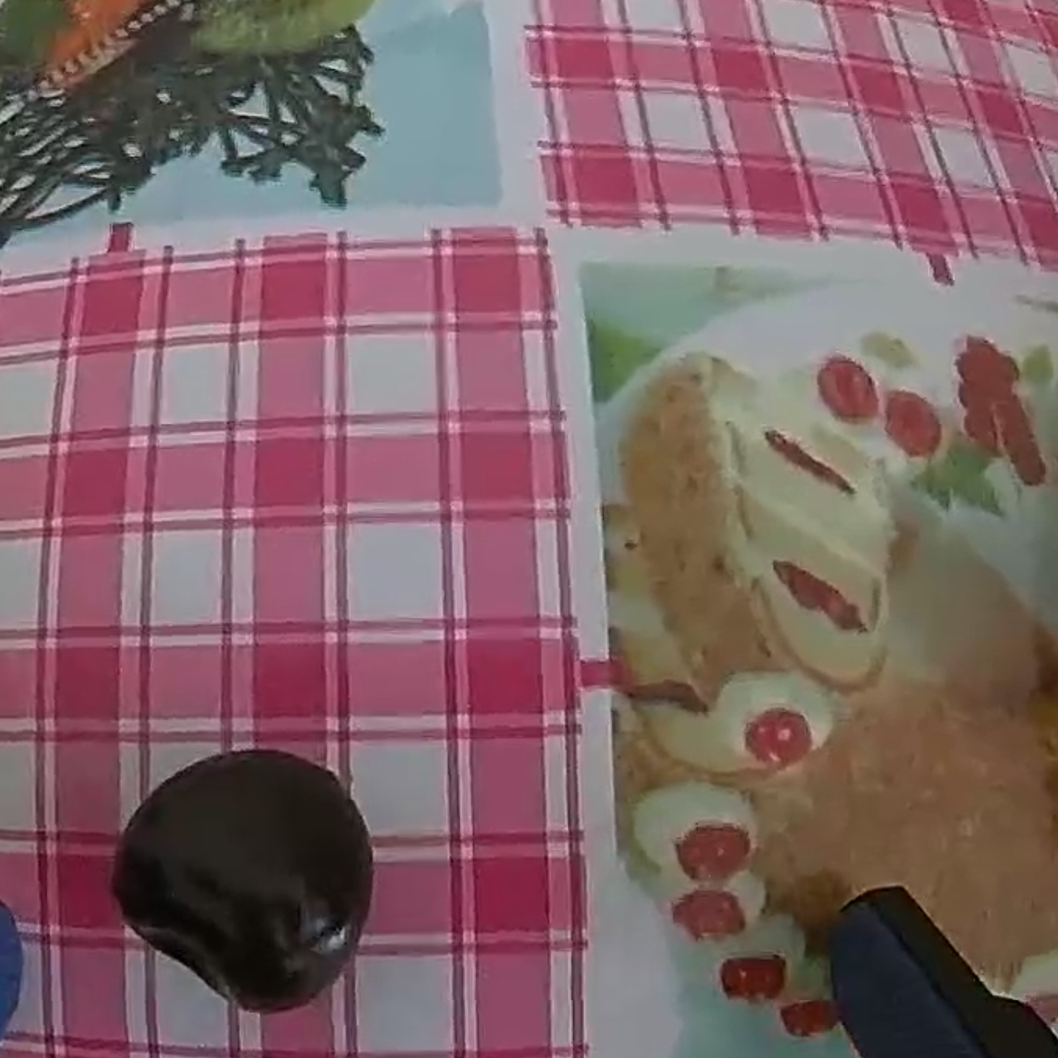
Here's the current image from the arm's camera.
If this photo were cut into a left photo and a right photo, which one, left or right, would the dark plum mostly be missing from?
Right
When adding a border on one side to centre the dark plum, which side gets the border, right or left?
Left
